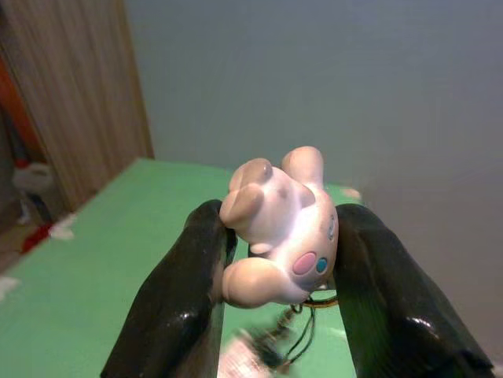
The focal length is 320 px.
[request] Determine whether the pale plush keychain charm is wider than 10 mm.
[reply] Yes
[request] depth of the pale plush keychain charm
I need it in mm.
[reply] 76 mm.
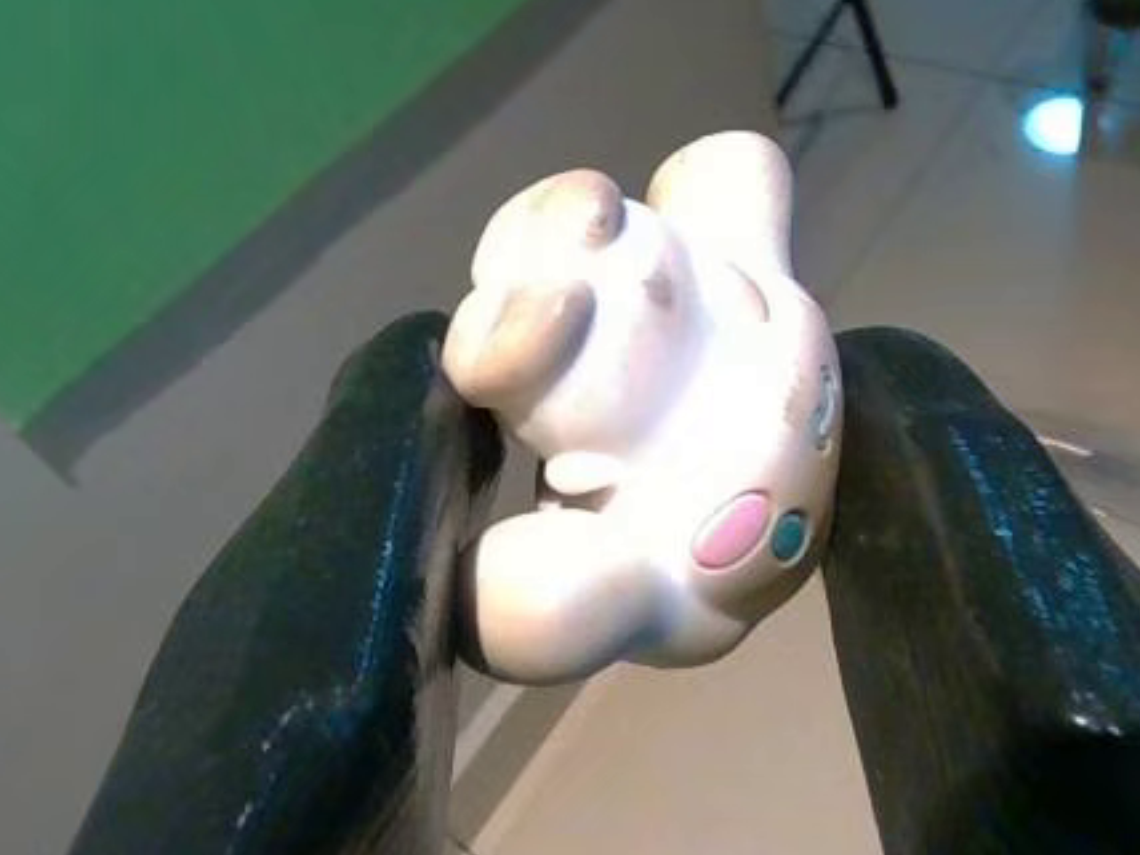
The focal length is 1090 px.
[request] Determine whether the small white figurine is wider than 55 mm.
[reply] No
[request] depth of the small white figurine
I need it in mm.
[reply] 81 mm.
